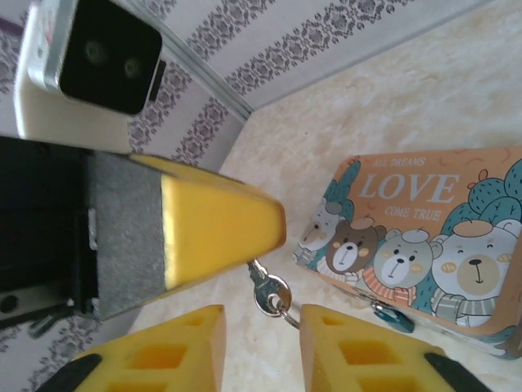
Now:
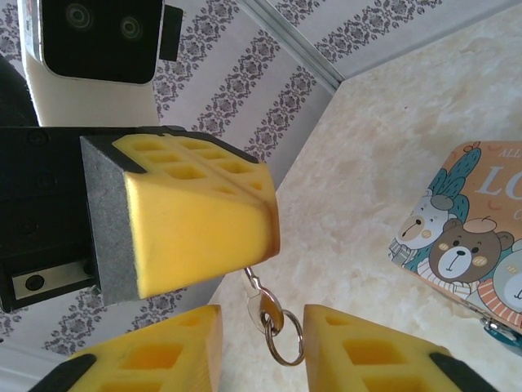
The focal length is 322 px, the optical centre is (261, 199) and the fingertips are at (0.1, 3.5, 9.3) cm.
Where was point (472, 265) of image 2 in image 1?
[358, 256]
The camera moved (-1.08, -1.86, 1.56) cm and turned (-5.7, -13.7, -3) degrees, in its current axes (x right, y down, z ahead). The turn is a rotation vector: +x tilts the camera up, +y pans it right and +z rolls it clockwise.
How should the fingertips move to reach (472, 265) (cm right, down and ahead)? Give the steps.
Match in image 1: (358, 256)
Lens distortion: small
Without the rotation = (358, 256) rotated by (5.7, 13.7, 3) degrees = (445, 235)
Disparity in y = 235 - 265 = -30 px
Pixels from centre = 235 - 199 = 36 px
Depth = (focal length * move down - pixels from centre * move ahead) / disparity = (322 * (-1.86) - 36 * 1.56) / (-30) = (-598.92 - 56.16) / (-30) = -655.08 / (-30) = 21.8 cm
Right of the camera ~ 14.5 cm
Down from the camera ~ 4.5 cm
From the fingertips = (right, down, depth) - fingertips = (14.5, 4.5, 21.8) - (0.1, 3.5, 9.3) = (14.4, 1.0, 12.5) cm
Between the fingers? no
